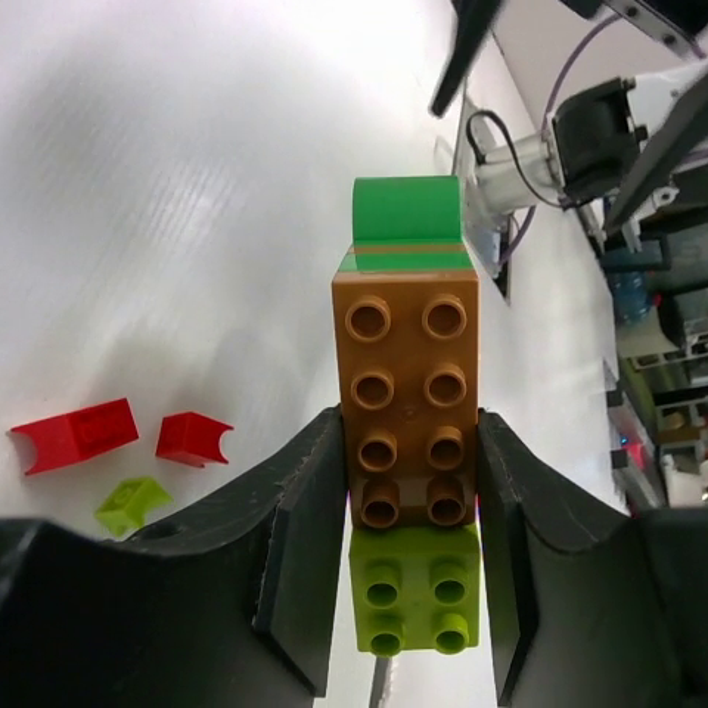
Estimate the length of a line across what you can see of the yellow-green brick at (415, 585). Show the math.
Actual span ≈ 3.2 cm
Endpoints: (412, 526), (420, 650)
Apparent span = √((420 - 412)² + (650 - 526)²) = 124 px
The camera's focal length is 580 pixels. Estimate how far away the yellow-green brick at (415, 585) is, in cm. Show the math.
Depth = focal length · actual span / apparent span = 580 · 3.2 / 124 = 15.0 cm
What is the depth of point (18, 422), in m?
0.180
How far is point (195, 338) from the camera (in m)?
0.247
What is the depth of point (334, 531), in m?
0.121
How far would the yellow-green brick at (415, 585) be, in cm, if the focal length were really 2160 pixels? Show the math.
Depth = focal length · actual span / apparent span = 2160 · 3.2 / 124 = 55.7 cm
